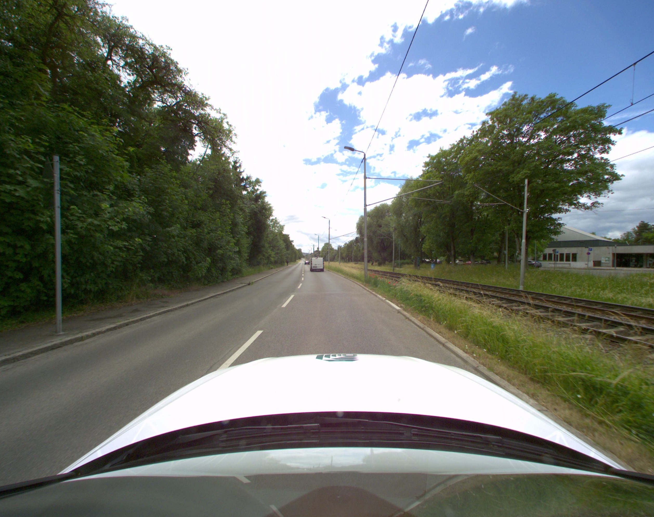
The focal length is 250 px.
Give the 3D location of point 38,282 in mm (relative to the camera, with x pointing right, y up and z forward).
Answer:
(-6860, -573, 6178)

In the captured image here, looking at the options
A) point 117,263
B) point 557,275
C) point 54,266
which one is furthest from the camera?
point 557,275

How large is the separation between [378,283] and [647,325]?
29.9ft

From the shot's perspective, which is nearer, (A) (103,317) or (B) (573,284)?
(A) (103,317)

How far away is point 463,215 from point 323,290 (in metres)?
24.9

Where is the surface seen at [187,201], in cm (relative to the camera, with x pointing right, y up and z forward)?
(-669, 272, 1231)

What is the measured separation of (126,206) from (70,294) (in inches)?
122

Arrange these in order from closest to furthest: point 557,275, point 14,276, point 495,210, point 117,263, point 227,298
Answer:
point 14,276 < point 117,263 < point 227,298 < point 557,275 < point 495,210

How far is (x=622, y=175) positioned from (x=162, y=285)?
31.0 metres

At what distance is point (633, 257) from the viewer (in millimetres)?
47640

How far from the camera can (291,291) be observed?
42.3 ft

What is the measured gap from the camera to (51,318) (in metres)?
6.41

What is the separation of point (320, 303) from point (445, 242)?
98.1ft

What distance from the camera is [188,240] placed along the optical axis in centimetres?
1259

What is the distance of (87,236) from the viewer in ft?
24.3

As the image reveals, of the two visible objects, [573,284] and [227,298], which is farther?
[573,284]

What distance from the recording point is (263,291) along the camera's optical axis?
13263 millimetres

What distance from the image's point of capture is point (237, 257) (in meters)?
20.2

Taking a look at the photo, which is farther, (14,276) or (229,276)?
(229,276)

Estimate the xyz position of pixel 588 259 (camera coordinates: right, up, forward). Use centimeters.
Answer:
(5521, -20, 5178)

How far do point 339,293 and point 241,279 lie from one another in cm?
1167

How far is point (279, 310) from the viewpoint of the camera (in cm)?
806

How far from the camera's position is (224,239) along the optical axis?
53.1 feet
